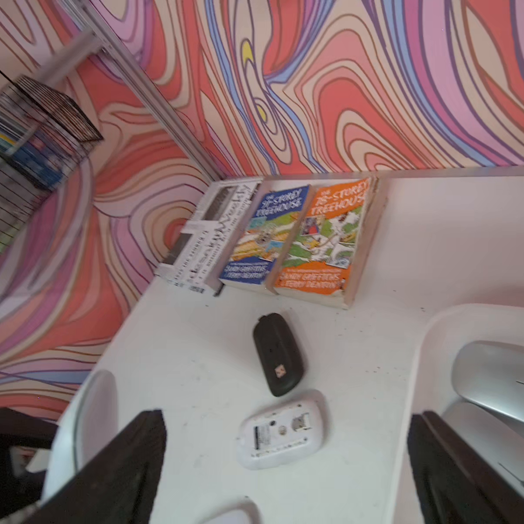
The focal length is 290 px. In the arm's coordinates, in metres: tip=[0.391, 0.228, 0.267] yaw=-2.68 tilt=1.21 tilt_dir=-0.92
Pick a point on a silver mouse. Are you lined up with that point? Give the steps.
Silver mouse: pixel (523, 383)
Going straight down, the gripper lands at: (416, 496)
Error right in the image ≈ 0.115 m
Error up in the image ≈ 0.074 m
Image right, in the arm's axes = (cos(yaw), sin(yaw)) = (cos(-2.68), sin(-2.68)) = (-0.895, -0.445)
Image up, in the arm's axes = (-sin(yaw), cos(yaw)) = (0.445, -0.895)
Move = error right × image right + error up × image up = 0.115 × (-0.895, -0.445) + 0.074 × (0.445, -0.895) = (-0.070, -0.117) m
Goal = tip + move = (0.391, 0.228) + (-0.070, -0.117) = (0.321, 0.111) m
Length of the move = √((-0.070)² + (-0.117)²) = 0.136 m
Lined up (within 0.02 m)? 0.136 ≥ 0.02, so no
